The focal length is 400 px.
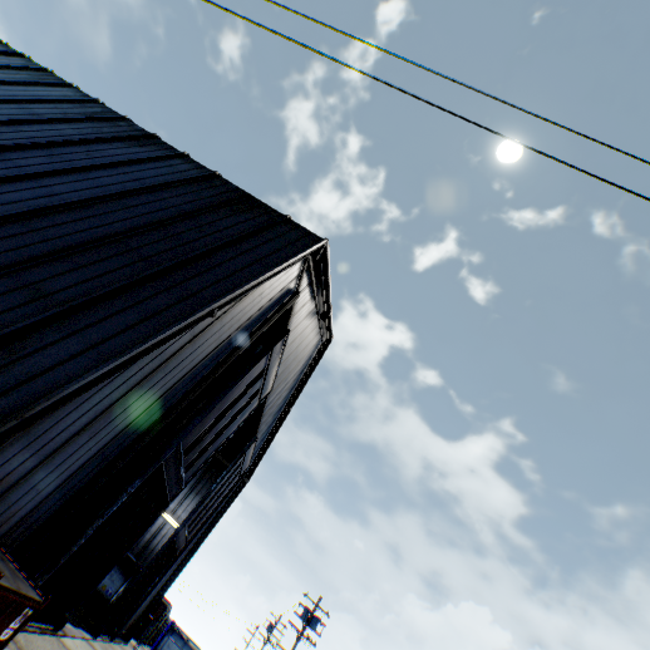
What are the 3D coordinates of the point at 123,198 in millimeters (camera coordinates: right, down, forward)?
(-5204, -3214, 9664)

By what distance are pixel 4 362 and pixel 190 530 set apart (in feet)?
63.3

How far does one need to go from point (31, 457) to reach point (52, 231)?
4453 millimetres

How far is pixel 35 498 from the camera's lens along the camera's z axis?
718cm

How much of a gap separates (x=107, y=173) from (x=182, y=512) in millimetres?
24944

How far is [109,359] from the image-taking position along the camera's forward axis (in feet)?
20.5

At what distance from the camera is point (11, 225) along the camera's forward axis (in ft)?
24.8

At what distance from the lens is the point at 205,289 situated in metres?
8.33

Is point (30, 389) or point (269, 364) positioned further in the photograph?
point (269, 364)

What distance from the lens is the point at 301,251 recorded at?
10.7 meters

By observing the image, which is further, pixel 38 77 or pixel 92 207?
pixel 38 77

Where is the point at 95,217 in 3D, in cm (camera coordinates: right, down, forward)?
(-533, -247, 871)

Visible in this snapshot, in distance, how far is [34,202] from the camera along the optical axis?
8.30m

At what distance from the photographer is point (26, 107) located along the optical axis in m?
11.4

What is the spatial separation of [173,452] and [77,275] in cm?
656

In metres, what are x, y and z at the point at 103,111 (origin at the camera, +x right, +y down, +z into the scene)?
(-7.93, -7.56, 13.16)

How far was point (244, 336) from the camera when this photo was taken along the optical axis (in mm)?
11720

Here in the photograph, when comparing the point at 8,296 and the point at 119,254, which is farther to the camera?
the point at 119,254

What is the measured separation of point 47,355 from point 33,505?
3.34 metres

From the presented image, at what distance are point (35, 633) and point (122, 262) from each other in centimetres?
975

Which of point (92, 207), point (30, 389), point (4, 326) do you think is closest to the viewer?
point (30, 389)

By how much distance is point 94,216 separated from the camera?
28.6 feet

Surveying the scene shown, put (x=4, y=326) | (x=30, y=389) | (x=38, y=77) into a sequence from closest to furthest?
(x=30, y=389)
(x=4, y=326)
(x=38, y=77)
